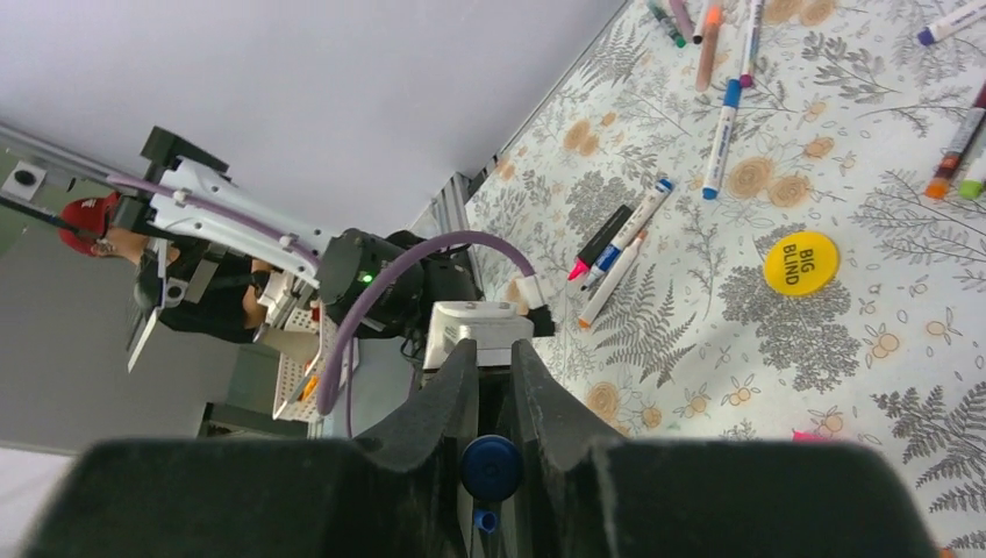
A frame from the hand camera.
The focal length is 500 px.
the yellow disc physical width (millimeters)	49
